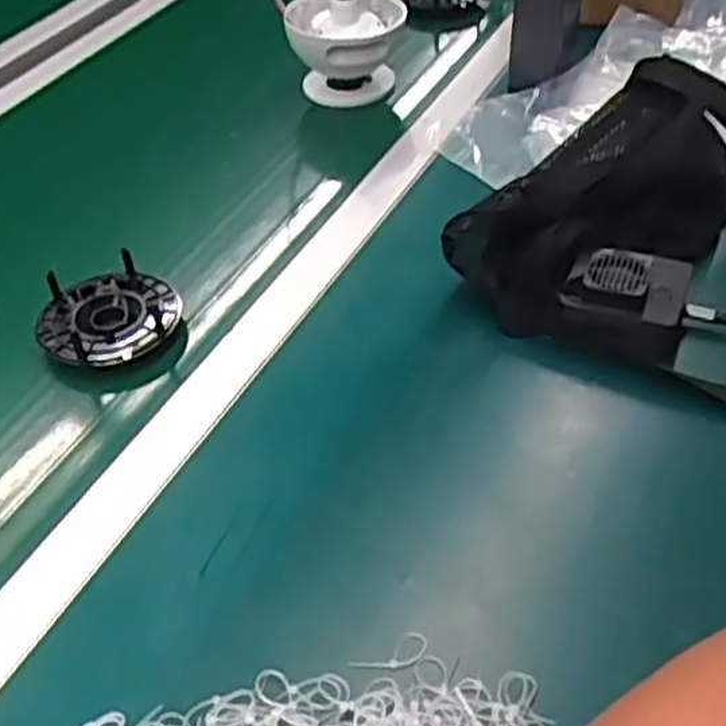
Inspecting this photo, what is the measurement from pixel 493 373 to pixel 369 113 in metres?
0.356

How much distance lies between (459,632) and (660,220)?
0.335 meters

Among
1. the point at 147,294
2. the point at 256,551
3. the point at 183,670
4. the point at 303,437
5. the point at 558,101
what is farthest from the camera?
the point at 558,101

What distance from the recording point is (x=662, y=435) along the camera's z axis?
1.834 feet

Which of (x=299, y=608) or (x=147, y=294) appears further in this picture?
(x=147, y=294)

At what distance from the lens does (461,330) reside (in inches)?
24.50

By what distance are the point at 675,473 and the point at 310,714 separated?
259mm

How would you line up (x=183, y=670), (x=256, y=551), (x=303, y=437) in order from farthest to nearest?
(x=303, y=437) > (x=256, y=551) > (x=183, y=670)

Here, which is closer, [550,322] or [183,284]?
[550,322]

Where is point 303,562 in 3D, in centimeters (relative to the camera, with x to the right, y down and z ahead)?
(-3.3, 11.0, 49.5)

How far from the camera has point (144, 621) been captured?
470 millimetres

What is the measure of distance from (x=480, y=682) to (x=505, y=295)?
0.862ft

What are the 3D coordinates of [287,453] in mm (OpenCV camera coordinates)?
(-47, 56, 556)

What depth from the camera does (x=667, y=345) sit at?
59.2 centimetres

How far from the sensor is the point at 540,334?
61.2 cm

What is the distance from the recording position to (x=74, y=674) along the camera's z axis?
0.449m

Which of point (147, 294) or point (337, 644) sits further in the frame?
point (147, 294)

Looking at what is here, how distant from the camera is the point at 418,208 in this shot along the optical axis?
0.700 metres

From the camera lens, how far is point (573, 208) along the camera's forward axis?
2.068 ft

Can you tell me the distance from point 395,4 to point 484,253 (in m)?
0.282

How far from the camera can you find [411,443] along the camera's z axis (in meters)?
0.560

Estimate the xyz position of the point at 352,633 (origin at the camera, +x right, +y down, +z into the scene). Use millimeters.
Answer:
(-6, 140, 465)

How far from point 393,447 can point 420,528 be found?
6.1 centimetres
